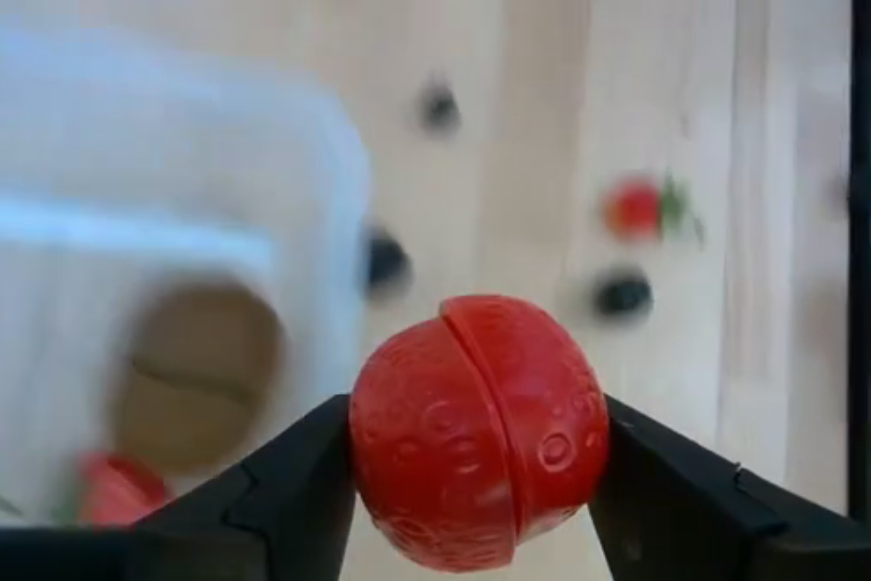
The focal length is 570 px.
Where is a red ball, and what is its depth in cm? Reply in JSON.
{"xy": [481, 432], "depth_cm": 8.0}
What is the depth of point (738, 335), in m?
0.289
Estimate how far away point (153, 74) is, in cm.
22.4
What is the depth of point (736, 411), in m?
0.284
